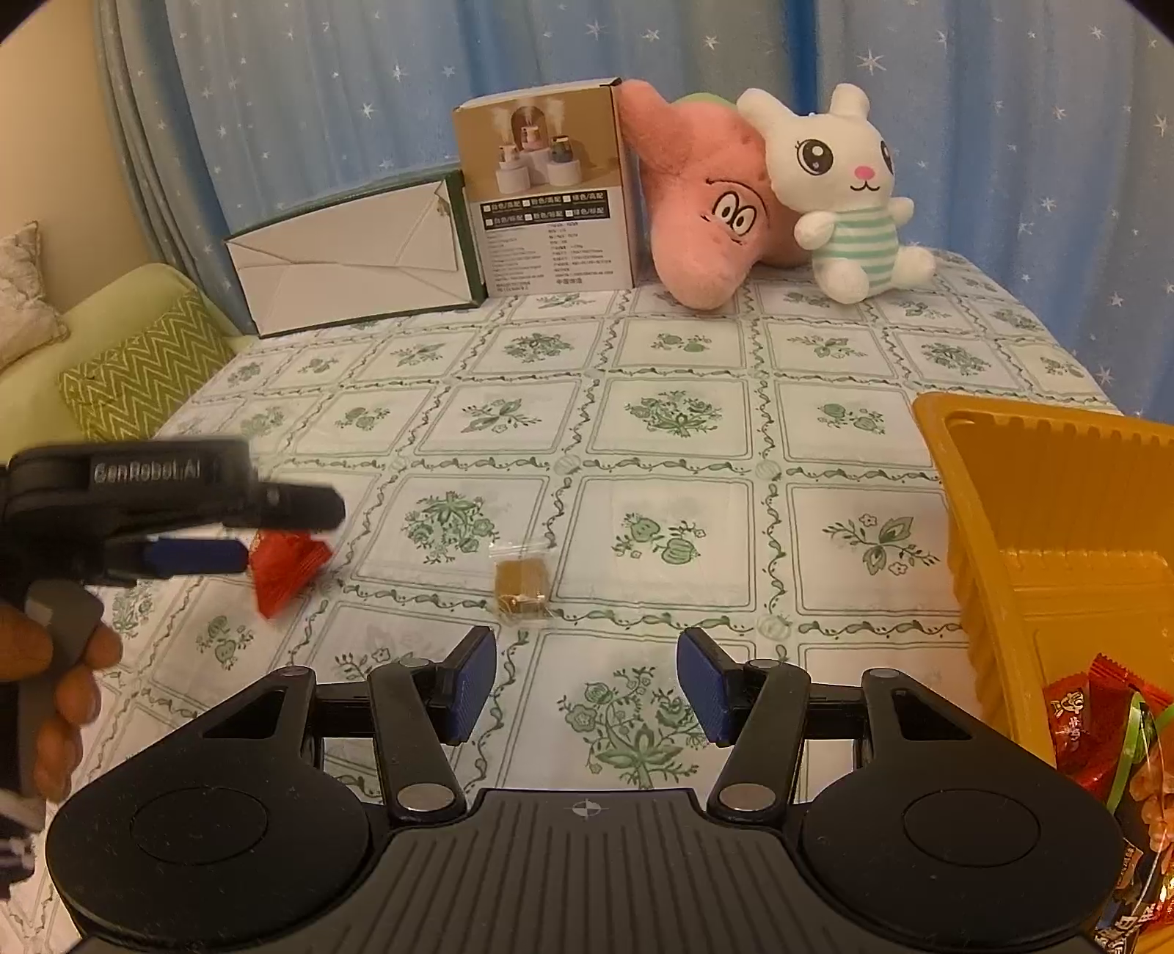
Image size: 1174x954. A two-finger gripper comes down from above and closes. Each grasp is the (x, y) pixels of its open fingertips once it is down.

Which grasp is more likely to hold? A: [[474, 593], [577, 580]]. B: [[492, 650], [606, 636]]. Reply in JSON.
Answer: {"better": "A", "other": "misses"}

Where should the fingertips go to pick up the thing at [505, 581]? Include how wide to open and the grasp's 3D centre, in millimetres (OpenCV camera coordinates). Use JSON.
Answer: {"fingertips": [[475, 595], [577, 584]], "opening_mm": 43, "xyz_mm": [-24, 33, 223]}

